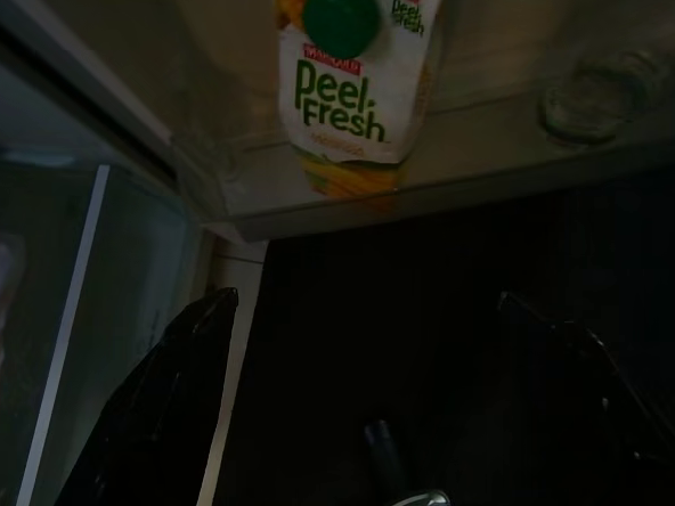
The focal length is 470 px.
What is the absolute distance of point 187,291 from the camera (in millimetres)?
587

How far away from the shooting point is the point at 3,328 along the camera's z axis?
372mm

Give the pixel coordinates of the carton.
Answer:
(356, 80)

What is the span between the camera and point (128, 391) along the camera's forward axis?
76mm

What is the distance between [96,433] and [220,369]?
0.03m

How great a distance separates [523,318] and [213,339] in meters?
0.07

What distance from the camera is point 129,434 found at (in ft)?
0.23

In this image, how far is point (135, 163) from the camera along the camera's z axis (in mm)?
399

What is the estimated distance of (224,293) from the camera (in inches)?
4.21

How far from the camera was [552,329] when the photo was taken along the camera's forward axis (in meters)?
0.09

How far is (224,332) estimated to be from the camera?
0.332ft

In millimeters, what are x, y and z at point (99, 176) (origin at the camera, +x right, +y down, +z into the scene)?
(-218, -71, 422)

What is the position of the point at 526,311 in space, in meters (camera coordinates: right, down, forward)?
(0.040, 0.013, 0.099)

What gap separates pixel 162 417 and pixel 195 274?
55.1 centimetres
